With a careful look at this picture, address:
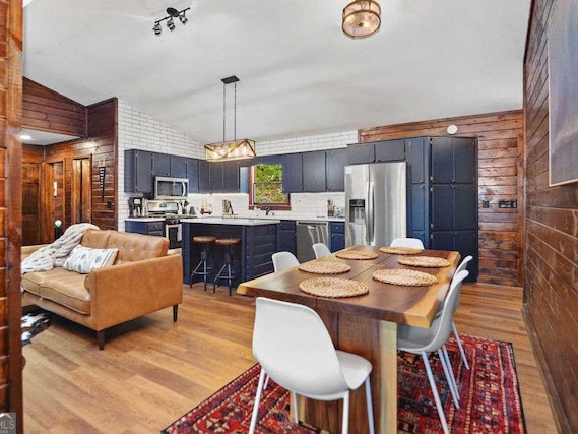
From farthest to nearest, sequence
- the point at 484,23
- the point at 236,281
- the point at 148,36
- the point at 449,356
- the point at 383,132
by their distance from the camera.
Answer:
1. the point at 383,132
2. the point at 236,281
3. the point at 148,36
4. the point at 484,23
5. the point at 449,356

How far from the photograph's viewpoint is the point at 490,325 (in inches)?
131

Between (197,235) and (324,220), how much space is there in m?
2.07

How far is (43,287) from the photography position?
10.5 ft

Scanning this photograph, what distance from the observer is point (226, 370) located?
2404mm

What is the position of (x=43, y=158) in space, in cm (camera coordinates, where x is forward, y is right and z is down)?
(692, -518, -124)

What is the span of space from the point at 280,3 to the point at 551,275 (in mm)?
3129

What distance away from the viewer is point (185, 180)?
6.44 m

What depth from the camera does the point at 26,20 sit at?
12.4ft

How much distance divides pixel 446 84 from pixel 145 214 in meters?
5.07

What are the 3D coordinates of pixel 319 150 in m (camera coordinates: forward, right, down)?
(6.04, 0.54, -1.17)

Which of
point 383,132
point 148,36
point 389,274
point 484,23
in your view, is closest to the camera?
point 389,274

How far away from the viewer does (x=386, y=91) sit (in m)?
4.70

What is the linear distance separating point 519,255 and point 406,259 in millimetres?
3230

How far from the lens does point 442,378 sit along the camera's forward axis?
2.33 meters

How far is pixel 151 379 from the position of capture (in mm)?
2259

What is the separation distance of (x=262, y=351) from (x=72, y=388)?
152cm

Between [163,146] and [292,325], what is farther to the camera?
[163,146]

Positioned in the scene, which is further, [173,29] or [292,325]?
[173,29]

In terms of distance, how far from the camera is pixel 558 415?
73.3 inches

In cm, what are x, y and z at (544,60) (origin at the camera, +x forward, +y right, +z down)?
(236, 173, -106)

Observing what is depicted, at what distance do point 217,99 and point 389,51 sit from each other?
275 centimetres

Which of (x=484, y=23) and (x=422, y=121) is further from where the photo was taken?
(x=422, y=121)
